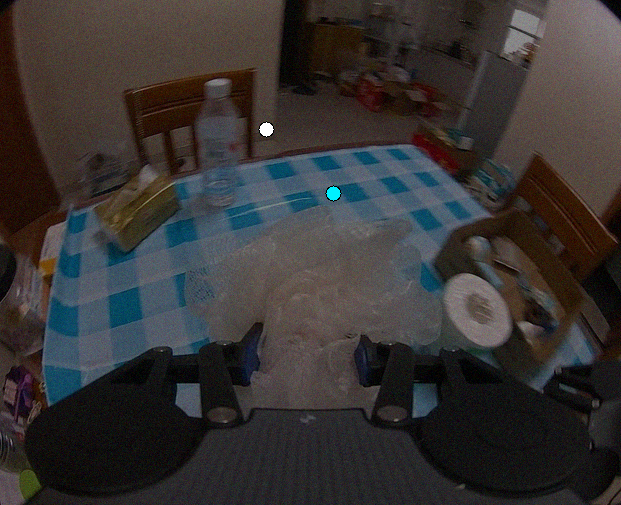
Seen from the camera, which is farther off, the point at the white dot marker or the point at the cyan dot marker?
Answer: The point at the white dot marker.
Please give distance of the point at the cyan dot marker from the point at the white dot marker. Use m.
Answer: 1.8 m.
